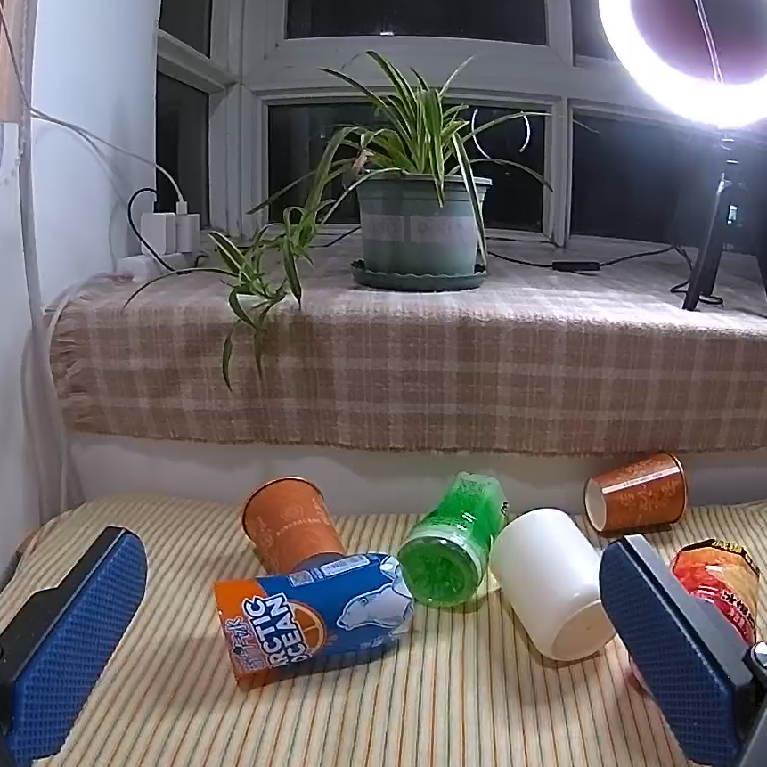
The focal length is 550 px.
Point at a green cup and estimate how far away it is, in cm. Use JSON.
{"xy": [443, 558], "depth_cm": 36.6}
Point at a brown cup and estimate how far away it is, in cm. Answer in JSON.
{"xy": [289, 526], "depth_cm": 38.5}
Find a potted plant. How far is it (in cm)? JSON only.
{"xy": [408, 165], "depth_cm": 50.8}
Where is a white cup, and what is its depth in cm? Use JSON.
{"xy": [542, 558], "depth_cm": 33.4}
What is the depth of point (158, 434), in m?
0.502
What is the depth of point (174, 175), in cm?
97.0
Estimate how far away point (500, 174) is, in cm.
112.3
